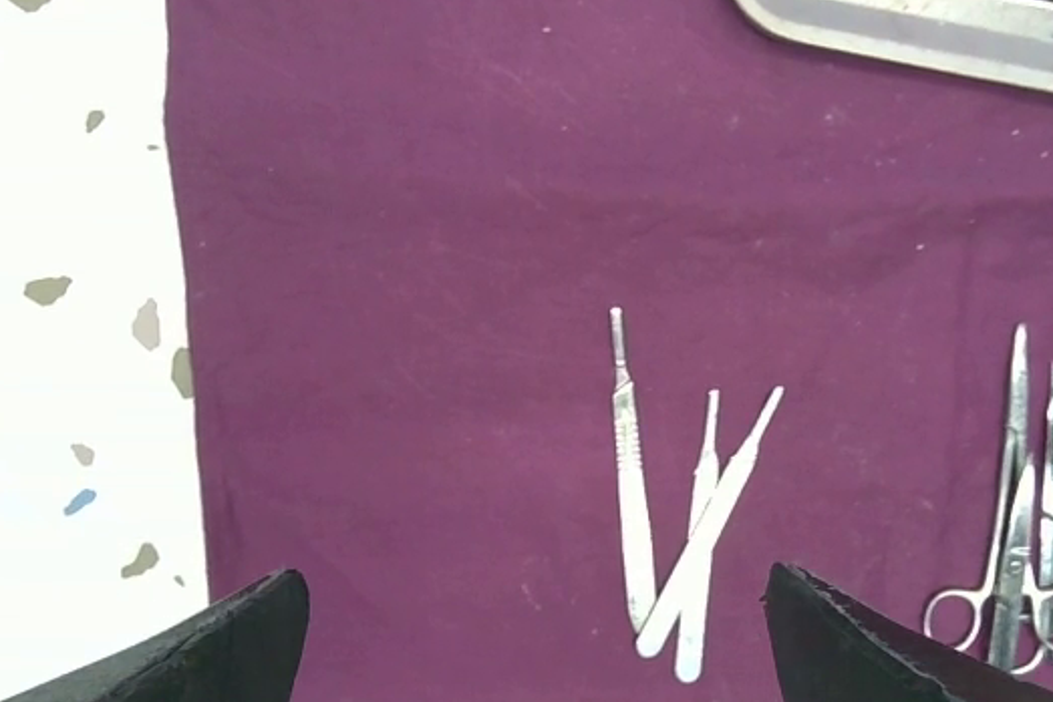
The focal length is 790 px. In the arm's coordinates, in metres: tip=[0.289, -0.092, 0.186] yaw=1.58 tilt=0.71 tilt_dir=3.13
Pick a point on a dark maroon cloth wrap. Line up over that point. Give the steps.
Dark maroon cloth wrap: pixel (439, 159)
Spot straight below the gripper: (547, 451)
Error right in the image ≈ -0.041 m
Error up in the image ≈ 0.113 m
Image right, in the arm's axes = (cos(yaw), sin(yaw)) = (cos(1.58), sin(1.58)) = (-0.009, 1.000)
Image up, in the arm's axes = (-sin(yaw), cos(yaw)) = (-1.000, -0.009)
Move = error right * image right + error up * image up = -0.041 * (-0.009, 1.000) + 0.113 * (-1.000, -0.009) = (-0.113, -0.042) m
Target = tip + move = (0.289, -0.092) + (-0.113, -0.042) = (0.176, -0.134) m
Length of the move = sqrt((-0.113)^2 + (-0.042)^2) = 0.121 m
Lined up before moving (within 0.02 m)? 0.121 >= 0.02, so no
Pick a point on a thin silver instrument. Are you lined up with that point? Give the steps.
Thin silver instrument: pixel (633, 499)
Spot straight below the gripper: (547, 451)
Error right in the image ≈ 0.035 m
Error up in the image ≈ -0.020 m
Image right, in the arm's axes = (cos(yaw), sin(yaw)) = (cos(1.58), sin(1.58)) = (-0.009, 1.000)
Image up, in the arm's axes = (-sin(yaw), cos(yaw)) = (-1.000, -0.009)
Move = error right * image right + error up * image up = 0.035 * (-0.009, 1.000) + (-0.020) * (-1.000, -0.009) = (0.020, 0.035) m
Target = tip + move = (0.289, -0.092) + (0.020, 0.035) = (0.309, -0.057) m
Length of the move = sqrt(0.020^2 + 0.035^2) = 0.040 m
Lined up (within 0.02 m)? 0.040 >= 0.02, so no
